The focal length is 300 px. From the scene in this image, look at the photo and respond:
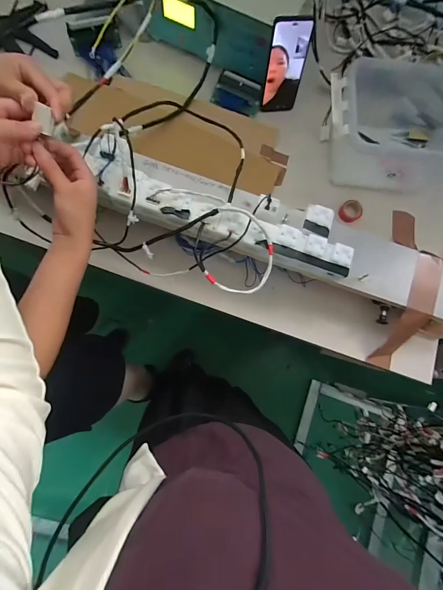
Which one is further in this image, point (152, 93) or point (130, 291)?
point (130, 291)

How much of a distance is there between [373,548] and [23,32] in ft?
6.982

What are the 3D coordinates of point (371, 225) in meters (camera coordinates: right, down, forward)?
(0.334, -0.156, 0.672)

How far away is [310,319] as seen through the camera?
0.619 metres

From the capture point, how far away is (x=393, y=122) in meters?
0.708

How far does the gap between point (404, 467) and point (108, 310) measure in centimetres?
130.6

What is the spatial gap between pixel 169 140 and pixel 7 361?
1.854 feet

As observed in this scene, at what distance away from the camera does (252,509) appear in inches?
9.36

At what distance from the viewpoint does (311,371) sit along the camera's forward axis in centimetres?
154.5

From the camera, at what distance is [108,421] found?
2.862ft

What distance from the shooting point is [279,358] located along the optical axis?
1520mm

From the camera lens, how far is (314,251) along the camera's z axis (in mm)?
484

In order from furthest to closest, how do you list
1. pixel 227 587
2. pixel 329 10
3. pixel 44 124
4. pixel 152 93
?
pixel 329 10, pixel 152 93, pixel 44 124, pixel 227 587

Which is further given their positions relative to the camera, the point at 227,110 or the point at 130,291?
the point at 130,291

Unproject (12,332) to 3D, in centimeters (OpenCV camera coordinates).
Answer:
(-21.0, 3.7, 30.4)

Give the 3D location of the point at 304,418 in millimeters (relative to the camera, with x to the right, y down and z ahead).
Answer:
(390, 582, 1417)

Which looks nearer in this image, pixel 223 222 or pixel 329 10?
pixel 223 222

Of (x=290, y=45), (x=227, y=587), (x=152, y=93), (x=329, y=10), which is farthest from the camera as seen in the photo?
(x=329, y=10)

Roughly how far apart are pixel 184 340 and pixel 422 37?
4.346 ft

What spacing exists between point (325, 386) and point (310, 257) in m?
1.201

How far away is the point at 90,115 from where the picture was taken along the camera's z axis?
0.605 metres

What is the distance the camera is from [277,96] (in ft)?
2.165

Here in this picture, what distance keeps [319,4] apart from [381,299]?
618 millimetres
